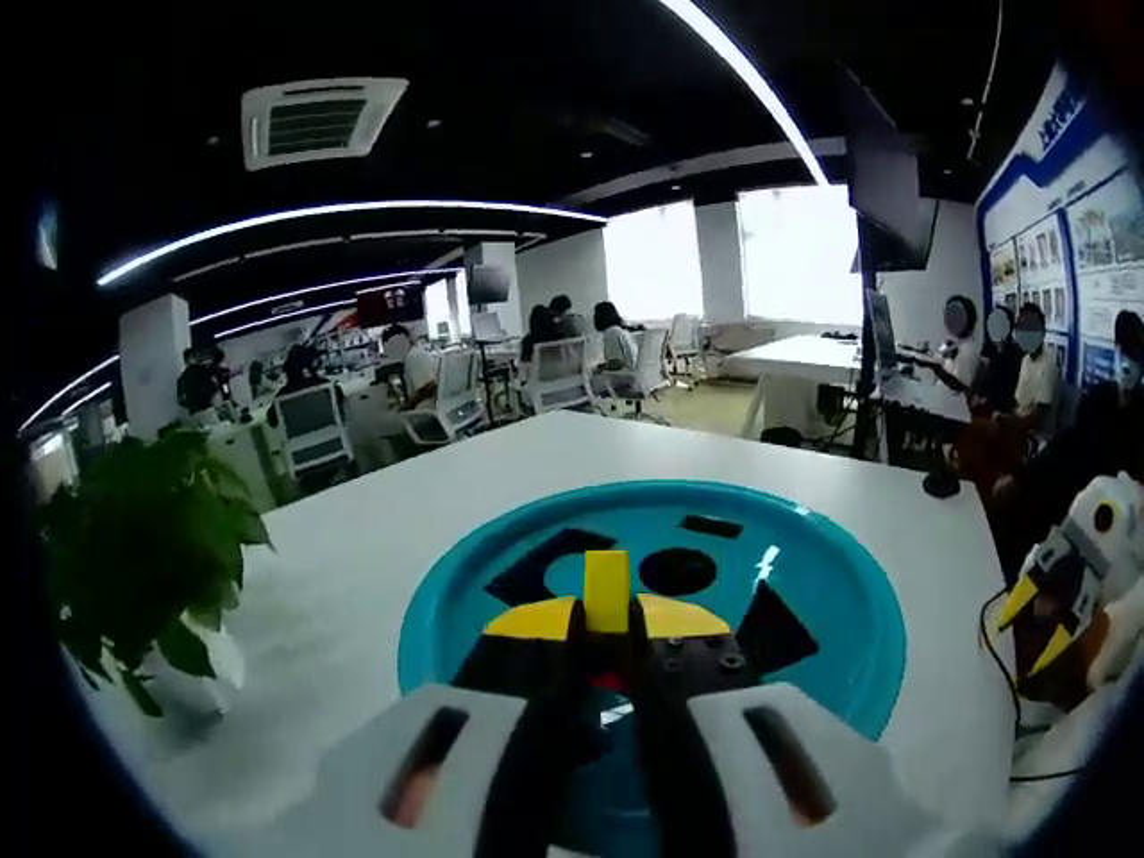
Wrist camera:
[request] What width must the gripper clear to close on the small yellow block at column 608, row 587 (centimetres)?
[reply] 1.5 cm.
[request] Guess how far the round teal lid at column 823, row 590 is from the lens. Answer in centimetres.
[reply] 12.4 cm.
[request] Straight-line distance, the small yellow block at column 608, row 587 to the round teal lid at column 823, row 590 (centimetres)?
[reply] 9.0 cm.
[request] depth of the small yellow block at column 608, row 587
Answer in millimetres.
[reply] 117 mm.
